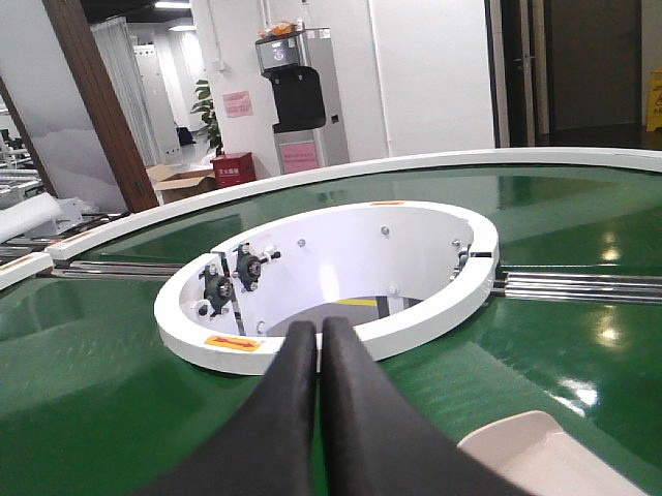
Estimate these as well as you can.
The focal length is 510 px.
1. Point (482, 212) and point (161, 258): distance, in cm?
74.6
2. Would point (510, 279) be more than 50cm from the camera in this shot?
Yes
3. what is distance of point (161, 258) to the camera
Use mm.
1218
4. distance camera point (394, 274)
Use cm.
117.9
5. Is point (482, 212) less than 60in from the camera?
Yes
